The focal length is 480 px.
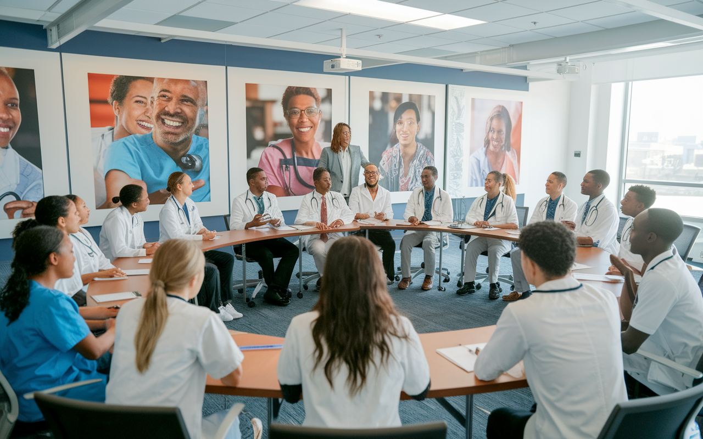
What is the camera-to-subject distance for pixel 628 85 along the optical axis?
27.9ft

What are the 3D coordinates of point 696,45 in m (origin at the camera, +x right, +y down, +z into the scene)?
(4.72, -2.38, 6.51)

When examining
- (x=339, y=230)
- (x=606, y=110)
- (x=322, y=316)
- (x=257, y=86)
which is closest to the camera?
(x=322, y=316)

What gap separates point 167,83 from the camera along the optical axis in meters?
6.01

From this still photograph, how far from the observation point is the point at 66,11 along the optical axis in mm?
4555

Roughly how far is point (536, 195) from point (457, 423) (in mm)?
7901

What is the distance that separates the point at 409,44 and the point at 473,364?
5.83 meters

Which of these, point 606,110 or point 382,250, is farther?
point 606,110

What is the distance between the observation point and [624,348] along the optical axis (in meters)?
2.15

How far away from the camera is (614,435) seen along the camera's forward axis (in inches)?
56.1

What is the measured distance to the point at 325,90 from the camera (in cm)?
721

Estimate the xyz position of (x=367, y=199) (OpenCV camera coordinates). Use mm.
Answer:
(209, -258, 6129)

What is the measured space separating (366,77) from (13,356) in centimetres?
652

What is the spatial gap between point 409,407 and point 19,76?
5236mm

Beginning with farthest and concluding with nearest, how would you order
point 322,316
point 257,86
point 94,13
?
1. point 257,86
2. point 94,13
3. point 322,316

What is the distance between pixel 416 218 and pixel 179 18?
355 cm

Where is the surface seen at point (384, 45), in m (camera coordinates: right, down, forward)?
(0.49, -2.55, 6.96)

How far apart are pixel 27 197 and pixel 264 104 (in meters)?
3.11

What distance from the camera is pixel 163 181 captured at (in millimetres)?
6129

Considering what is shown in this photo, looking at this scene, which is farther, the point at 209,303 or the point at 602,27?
the point at 602,27

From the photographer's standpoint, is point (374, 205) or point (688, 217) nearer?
point (374, 205)

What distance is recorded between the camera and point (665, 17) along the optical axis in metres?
4.35

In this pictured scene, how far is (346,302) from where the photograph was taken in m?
1.50
